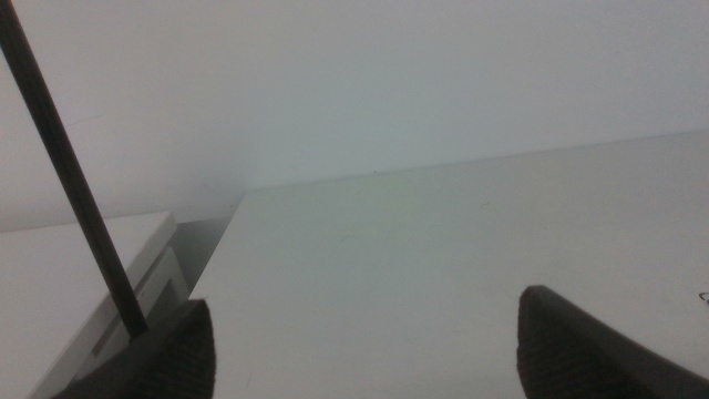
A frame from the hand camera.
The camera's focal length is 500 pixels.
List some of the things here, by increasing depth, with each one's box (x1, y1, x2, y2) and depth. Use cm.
black pole: [0, 0, 147, 338], 35.8 cm
white drawer cabinet: [0, 213, 188, 398], 45.4 cm

